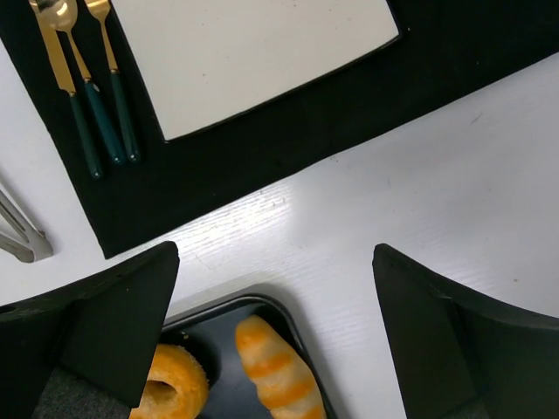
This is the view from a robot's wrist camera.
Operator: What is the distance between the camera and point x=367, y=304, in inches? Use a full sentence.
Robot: The z-distance from the camera to point x=367, y=304 is 12.2 inches.
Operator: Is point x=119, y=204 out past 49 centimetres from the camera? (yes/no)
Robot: no
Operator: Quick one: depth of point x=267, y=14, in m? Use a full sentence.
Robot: Relative to the camera, point x=267, y=14 sits at a depth of 0.282 metres.
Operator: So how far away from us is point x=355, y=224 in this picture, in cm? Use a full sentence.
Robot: Seen from the camera, point x=355, y=224 lies at a depth of 30.4 centimetres.
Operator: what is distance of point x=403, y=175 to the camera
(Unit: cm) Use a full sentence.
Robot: In this image, the depth of point x=403, y=175 is roughly 29.4 centimetres.
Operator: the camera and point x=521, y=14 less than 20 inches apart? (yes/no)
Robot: yes
